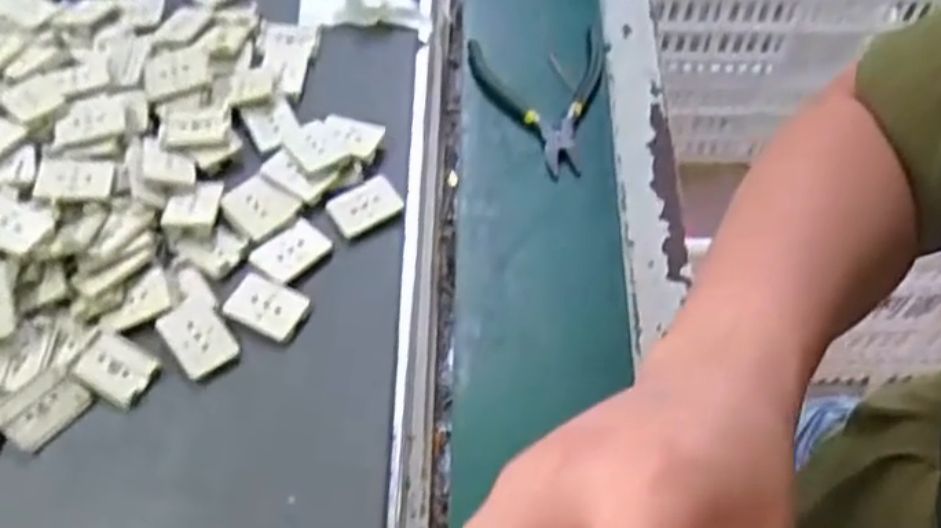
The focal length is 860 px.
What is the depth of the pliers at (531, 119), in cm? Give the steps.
Edge pixels: (468, 40), (579, 173)
Real size across the line of sight ≈ 11.5 cm
Size in the image = √((579 - 468)² + (173 - 40)²) = 173 px
Depth = focal length · real size / size in the image = 860 · 11.5 / 173 = 57.2 cm
